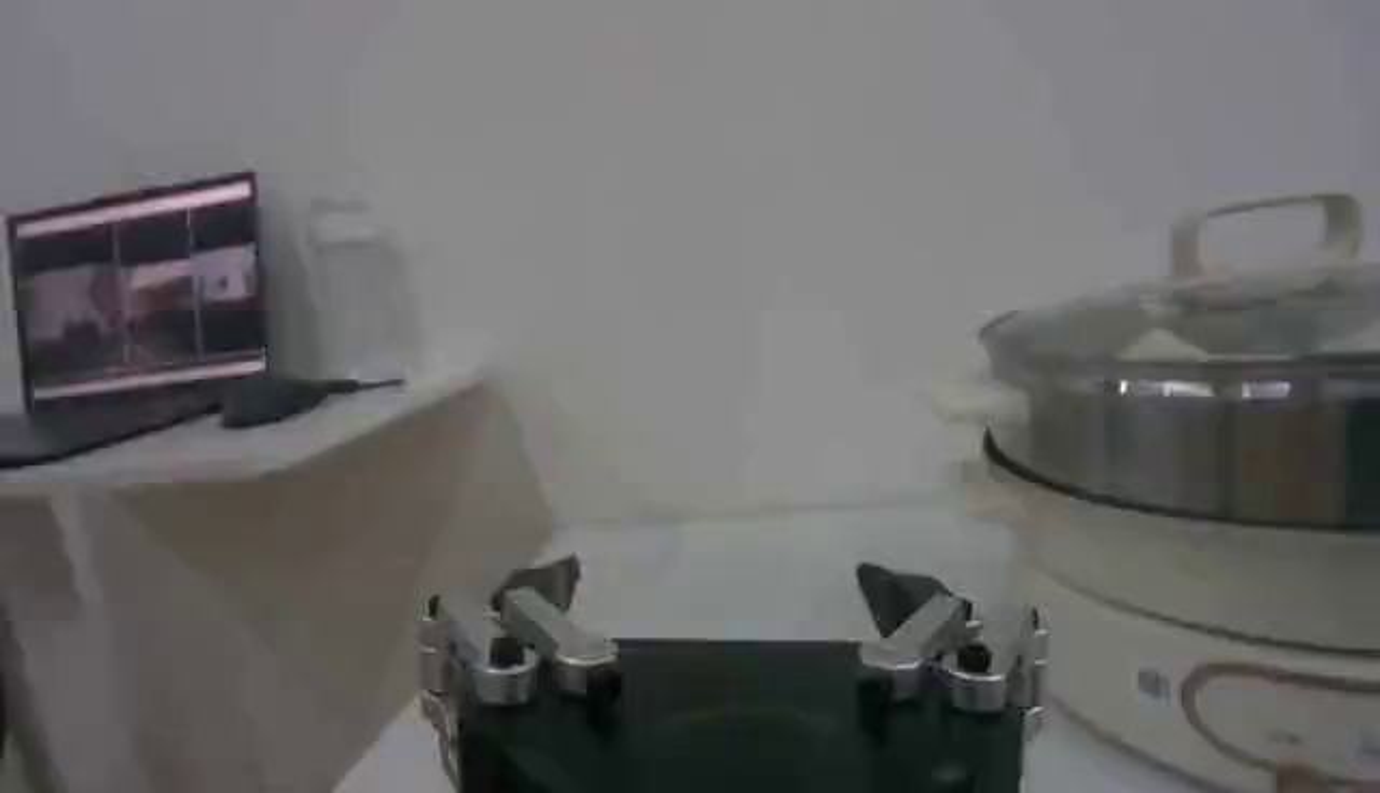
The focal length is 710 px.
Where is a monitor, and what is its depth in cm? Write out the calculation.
Position in the image: (139, 291)
Opposite edges: (124, 195), (156, 384)
Apparent size = sqrt((156 - 124)**2 + (384 - 195)**2) = 192 px
Real size ~ 23.6 cm
Distance = focal length * real size / apparent size = 710 * 23.6 / 192 = 87.3 cm
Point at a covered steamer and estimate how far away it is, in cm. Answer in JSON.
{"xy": [1208, 434], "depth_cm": 29.9}
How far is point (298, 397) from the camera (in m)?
0.662
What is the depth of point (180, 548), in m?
0.993
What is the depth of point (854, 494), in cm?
79.1
